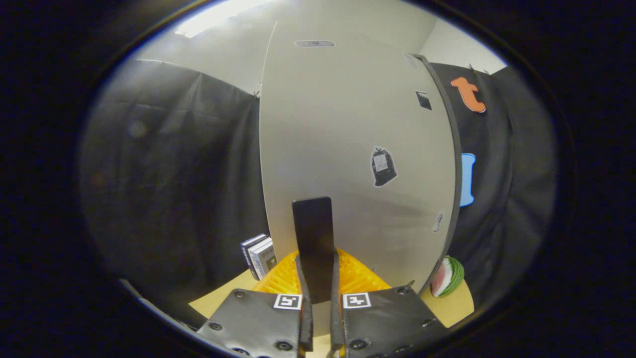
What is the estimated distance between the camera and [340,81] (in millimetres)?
151

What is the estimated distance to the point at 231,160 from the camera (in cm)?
84.1

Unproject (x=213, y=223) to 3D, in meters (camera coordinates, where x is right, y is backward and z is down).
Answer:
(-0.589, -0.715, 0.235)

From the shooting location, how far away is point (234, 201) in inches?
32.99

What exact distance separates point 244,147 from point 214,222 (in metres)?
0.55

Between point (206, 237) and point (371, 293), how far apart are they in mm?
917

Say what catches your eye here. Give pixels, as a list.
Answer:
- watermelon-slice toy (447, 277)
- pale grey shoe cabinet door (348, 139)
- dark flat handle (313, 243)
- tan tabletop (447, 306)

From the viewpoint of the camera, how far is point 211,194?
0.73 metres

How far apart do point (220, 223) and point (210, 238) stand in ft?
0.39

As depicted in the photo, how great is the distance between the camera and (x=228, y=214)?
2.617ft

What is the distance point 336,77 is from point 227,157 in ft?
2.88

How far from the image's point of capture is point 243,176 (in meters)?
0.90

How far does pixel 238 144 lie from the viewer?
88.0cm

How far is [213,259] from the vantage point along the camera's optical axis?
2.169 ft

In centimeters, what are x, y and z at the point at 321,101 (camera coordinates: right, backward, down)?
(-0.1, -15.0, -10.2)
